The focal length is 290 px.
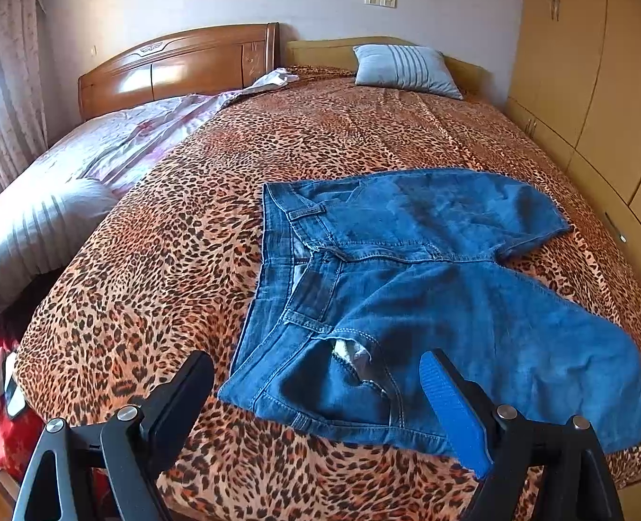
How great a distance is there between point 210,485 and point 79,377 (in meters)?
0.198

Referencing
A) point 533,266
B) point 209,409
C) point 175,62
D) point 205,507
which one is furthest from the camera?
point 175,62

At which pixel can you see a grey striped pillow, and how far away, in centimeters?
(403,70), 105.2 centimeters

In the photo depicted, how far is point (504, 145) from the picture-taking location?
2.383 ft

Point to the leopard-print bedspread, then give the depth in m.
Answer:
(181, 233), 0.391 m

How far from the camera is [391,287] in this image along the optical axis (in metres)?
0.308

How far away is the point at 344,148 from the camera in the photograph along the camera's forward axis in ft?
1.945

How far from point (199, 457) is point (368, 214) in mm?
358

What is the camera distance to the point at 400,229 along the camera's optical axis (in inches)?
15.11

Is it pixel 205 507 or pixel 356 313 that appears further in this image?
pixel 356 313

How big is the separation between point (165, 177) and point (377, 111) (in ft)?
2.099

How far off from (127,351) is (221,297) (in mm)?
129

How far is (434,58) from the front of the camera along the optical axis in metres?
1.065

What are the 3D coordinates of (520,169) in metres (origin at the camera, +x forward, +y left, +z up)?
(0.613, -0.530, 0.244)

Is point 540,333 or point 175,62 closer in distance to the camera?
point 540,333

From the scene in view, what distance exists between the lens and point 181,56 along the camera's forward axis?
1368mm

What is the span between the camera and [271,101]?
2.821ft

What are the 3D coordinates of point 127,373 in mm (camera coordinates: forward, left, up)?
(242, 204, -118)

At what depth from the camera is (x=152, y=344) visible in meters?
0.270
